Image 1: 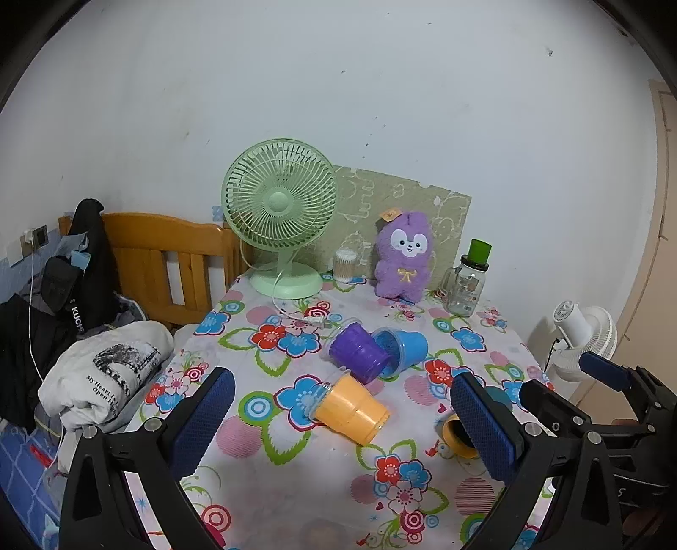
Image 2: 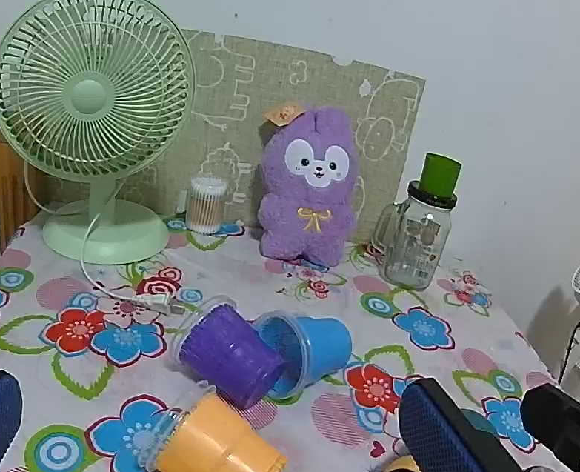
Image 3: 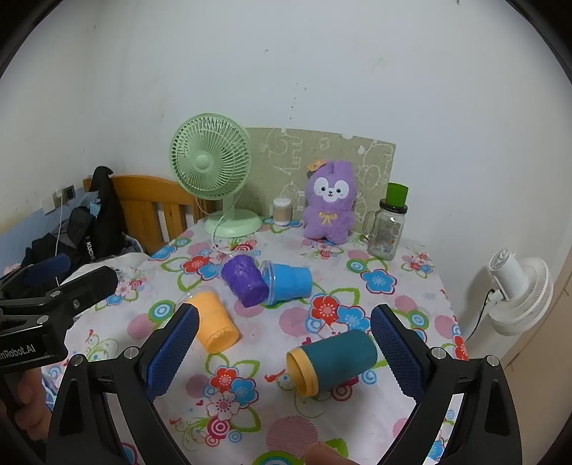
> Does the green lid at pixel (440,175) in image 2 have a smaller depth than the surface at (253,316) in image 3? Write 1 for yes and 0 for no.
0
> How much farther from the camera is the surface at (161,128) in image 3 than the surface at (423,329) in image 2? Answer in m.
0.102 m
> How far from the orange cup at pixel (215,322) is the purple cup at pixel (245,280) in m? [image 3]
0.098 m
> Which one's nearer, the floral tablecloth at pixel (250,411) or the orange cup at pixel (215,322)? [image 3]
the floral tablecloth
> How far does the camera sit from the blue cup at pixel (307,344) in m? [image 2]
0.369 m
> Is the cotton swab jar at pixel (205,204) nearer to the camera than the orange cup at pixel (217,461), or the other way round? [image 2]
the orange cup
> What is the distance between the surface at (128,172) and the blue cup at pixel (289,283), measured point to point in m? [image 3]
0.934 m
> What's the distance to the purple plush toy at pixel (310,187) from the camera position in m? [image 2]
0.611 m
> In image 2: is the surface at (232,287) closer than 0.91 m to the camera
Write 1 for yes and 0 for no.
1
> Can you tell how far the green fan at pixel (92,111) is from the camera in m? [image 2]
0.406 m
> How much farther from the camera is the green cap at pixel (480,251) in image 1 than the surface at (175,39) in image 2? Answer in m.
0.109 m
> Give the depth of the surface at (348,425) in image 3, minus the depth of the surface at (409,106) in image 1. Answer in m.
-0.310 m
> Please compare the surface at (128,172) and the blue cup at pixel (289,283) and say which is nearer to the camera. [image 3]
the blue cup at pixel (289,283)
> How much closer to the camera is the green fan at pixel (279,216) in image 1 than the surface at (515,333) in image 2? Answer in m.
0.162 m
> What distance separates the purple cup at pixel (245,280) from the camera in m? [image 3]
0.351 m
